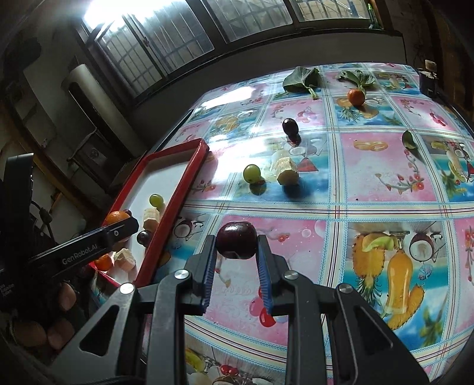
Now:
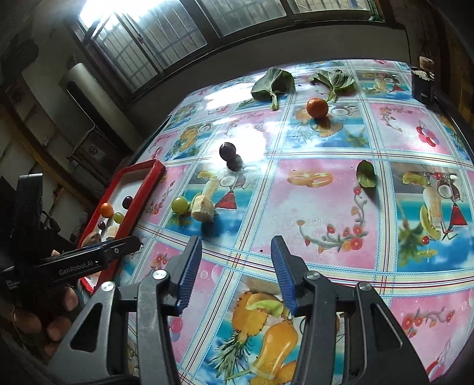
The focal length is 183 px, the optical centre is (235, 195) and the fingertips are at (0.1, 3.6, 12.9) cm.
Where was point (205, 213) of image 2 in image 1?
[295, 172]
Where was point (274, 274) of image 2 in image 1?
[376, 215]
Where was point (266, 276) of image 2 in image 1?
[370, 218]
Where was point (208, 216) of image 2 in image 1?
[296, 176]
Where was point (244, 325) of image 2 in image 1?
[367, 268]
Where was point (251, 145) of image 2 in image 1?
[307, 123]
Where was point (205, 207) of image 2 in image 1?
[293, 167]
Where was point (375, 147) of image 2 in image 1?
[407, 125]
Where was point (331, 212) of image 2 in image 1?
[396, 167]
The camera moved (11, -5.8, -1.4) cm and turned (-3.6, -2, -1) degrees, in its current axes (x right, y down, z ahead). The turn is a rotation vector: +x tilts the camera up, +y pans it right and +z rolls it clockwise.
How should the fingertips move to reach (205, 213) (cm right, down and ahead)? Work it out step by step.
In image 1: (295, 172)
Lens distortion: small
With the camera's turn undone = (295, 172) rotated by (3.6, 2, 1) degrees = (303, 161)
Shift in x = 303 - 205 = 98 px
Pixels from centre = 303 - 235 = 68 px
Depth = (focal length * move right - pixels from centre * move ahead) / shift = (183 * 11 - 68 * (-1.4)) / 98 = (2013 - (-95.2)) / 98 = 2108.2 / 98 = 21.5 cm
Right of the camera = (x - centre x) * depth / focal length = (205 - 235) * 21.5 / 183 = -3.5 cm
Down from the camera = (y - centre y) * depth / focal length = (213 - 195) * 21.5 / 183 = 2.1 cm
From the fingertips = (right, down, depth) - fingertips = (-3.5, 2.1, 21.5) - (0.1, 3.6, 12.9) = (-3.6, -1.5, 8.6) cm
Between the fingers? no
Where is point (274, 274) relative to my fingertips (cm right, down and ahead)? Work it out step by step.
In image 1: (376, 215)
Lens distortion: too large to triangulate
Estimated depth: about 15.2 cm
Right of the camera: about 3.6 cm
Down from the camera: about 7.3 cm
From the fingertips = (right, down, depth) - fingertips = (3.6, 7.3, 15.2) - (0.1, 3.6, 12.9) = (3.5, 3.7, 2.3) cm
Between the fingers? no
